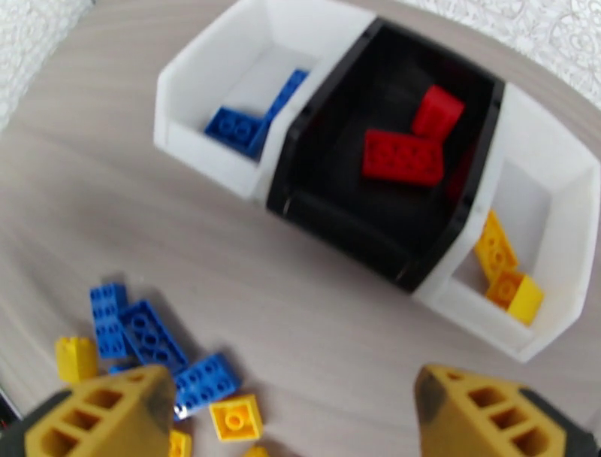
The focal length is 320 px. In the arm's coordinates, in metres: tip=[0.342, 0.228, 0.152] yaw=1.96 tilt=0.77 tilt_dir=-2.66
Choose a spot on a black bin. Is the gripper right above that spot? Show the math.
Black bin: at (337, 218)
Going straight down, the gripper lands at: (317, 350)
Error right in the image ≈ 0.015 m
Error up in the image ≈ 0.088 m
Image right, in the arm's axes = (cos(yaw), sin(yaw)) = (cos(1.96), sin(1.96)) = (-0.379, 0.925)
Image up, in the arm's axes = (-sin(yaw), cos(yaw)) = (-0.925, -0.379)
Move = error right · image right + error up · image up = 0.015 · (-0.379, 0.925) + 0.088 · (-0.925, -0.379) = (-0.087, -0.019) m
Goal = tip + move = (0.342, 0.228) + (-0.087, -0.019) = (0.255, 0.209) m
Distance to move = √((-0.087)² + (-0.019)²) = 0.089 m
Lined up (within 0.02 m)? 0.089 ≥ 0.02, so no
